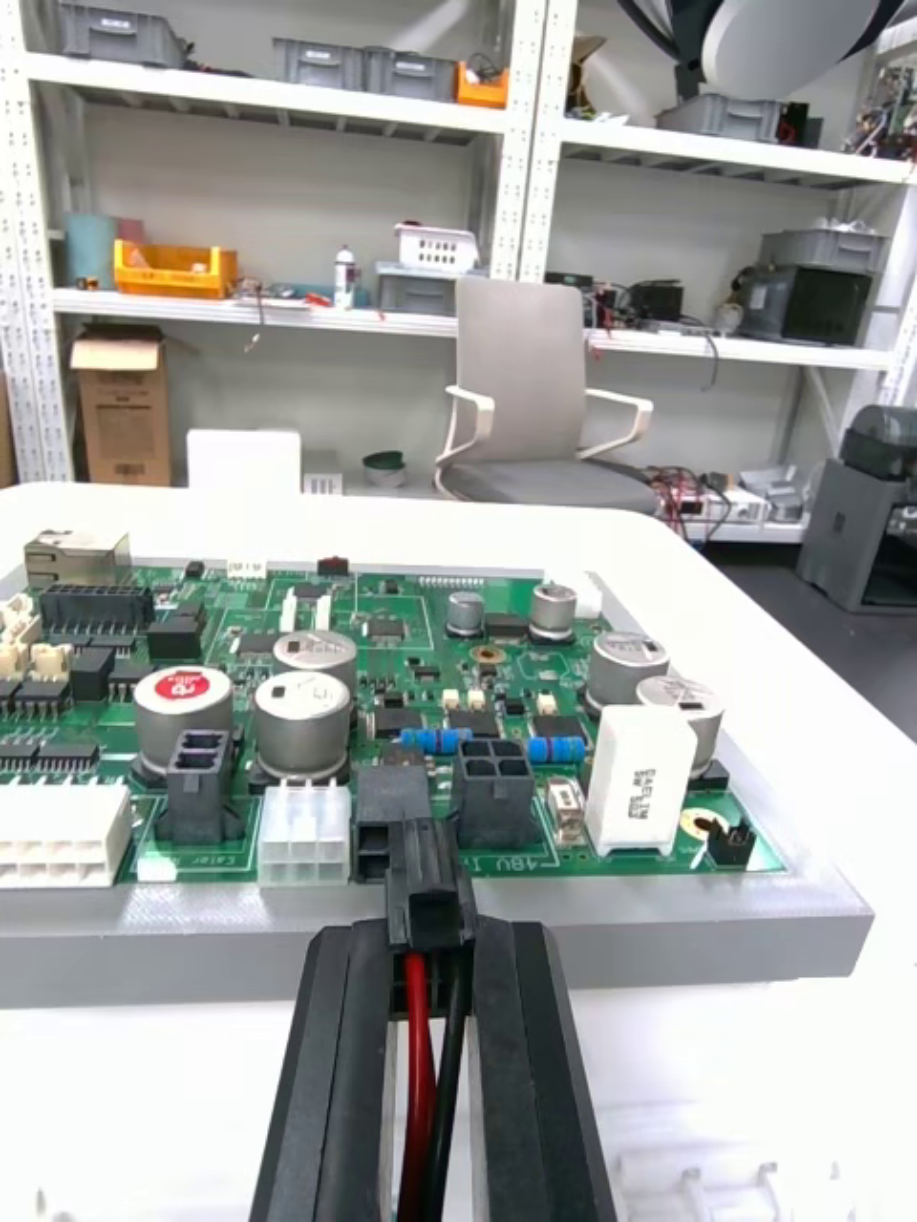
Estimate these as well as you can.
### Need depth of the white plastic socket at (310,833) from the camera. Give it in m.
0.117

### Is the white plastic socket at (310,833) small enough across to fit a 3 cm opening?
Yep.

